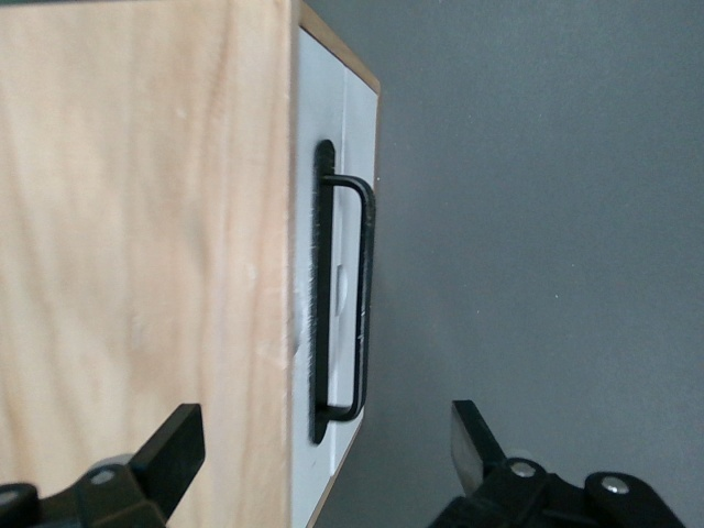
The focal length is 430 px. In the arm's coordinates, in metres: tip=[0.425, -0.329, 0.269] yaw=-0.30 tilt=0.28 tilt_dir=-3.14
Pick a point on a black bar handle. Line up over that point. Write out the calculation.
Black bar handle: pixel (363, 298)
Going straight down, the gripper lands at: (417, 283)
Error right in the picture: about -0.015 m
Error up in the picture: about 0.024 m, after correcting for the viewing angle (in raw pixels, the point is below the landing spot)
Picture right, in the arm's axes = (cos(yaw), sin(yaw)) = (cos(-0.30), sin(-0.30)) = (0.955, -0.296)
Picture up, in the arm's axes = (-sin(yaw), cos(yaw)) = (0.296, 0.955)
Move = error right * picture right + error up * picture up = -0.015 * (0.955, -0.296) + 0.024 * (0.296, 0.955) = (-0.007, 0.027) m
Goal = tip + move = (0.425, -0.329) + (-0.007, 0.027) = (0.418, -0.302) m
Distance to move = sqrt((-0.007)^2 + 0.027^2) = 0.028 m
Lined up before the move (within 0.02 m)? 0.028 >= 0.02, so no
